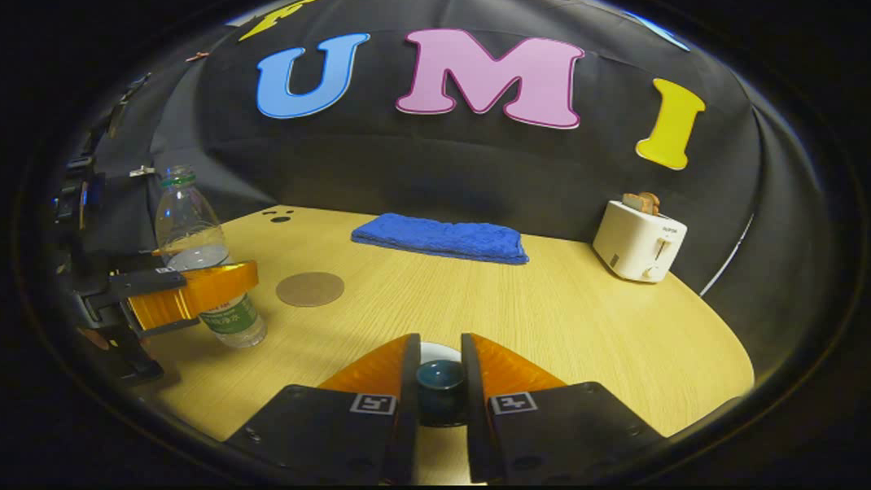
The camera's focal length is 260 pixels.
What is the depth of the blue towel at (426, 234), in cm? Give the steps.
True size: about 35.8 cm
Edge pixels: (358, 227), (522, 246)
Size in the image = sqrt((522 - 358)^2 + (246 - 227)^2) = 165 px
Depth = focal length * true size / size in the image = 260 * 35.8 / 165 = 56.4 cm
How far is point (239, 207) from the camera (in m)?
0.70
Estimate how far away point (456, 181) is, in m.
0.60
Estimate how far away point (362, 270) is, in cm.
42.0
